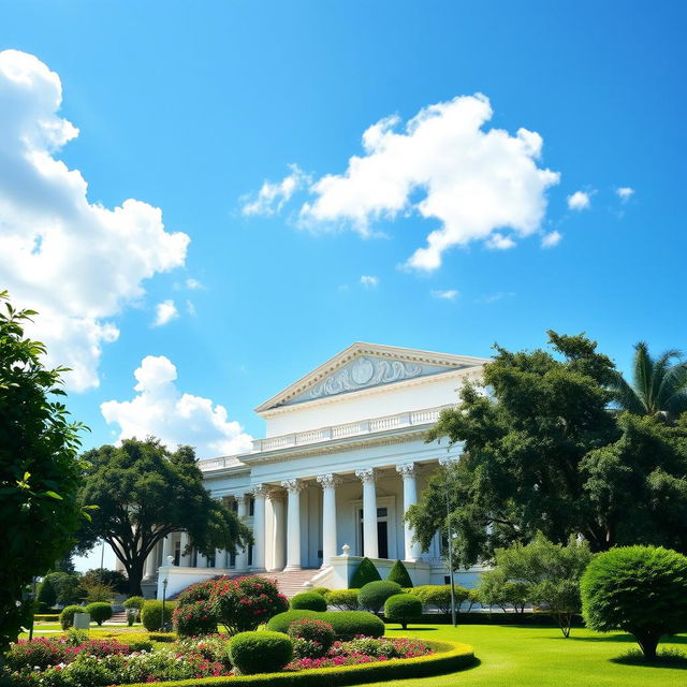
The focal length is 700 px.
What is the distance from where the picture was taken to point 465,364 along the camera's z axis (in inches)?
1905

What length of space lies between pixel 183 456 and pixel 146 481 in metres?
7.90

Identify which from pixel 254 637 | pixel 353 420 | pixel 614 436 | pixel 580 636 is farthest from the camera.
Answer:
pixel 353 420

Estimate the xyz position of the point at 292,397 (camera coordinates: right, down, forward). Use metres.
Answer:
(-4.19, 4.45, 57.50)

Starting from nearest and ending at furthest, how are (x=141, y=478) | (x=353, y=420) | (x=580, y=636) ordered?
1. (x=580, y=636)
2. (x=141, y=478)
3. (x=353, y=420)

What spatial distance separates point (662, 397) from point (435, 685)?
32224 mm

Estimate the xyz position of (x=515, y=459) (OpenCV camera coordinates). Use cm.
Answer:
(693, 469, 2816)

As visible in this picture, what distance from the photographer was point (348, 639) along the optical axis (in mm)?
19375

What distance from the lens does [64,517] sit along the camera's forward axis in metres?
6.94

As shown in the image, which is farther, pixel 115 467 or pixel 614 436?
pixel 115 467

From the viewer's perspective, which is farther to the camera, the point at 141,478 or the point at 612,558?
the point at 141,478

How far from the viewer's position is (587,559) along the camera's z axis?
23844 mm

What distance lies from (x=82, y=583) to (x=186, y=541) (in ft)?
51.0

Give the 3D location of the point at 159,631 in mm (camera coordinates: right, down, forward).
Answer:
(-7728, 12100, 29375)

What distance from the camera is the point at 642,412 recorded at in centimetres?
4066

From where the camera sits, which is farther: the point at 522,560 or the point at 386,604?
the point at 386,604

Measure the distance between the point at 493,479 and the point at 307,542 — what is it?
2899 centimetres

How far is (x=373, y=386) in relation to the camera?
173 feet

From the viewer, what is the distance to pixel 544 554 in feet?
78.2

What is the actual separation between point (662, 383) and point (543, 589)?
22.3 meters

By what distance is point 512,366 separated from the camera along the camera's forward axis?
1254 inches

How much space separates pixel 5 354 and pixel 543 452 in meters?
24.5

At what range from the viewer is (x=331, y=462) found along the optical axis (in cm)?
4916
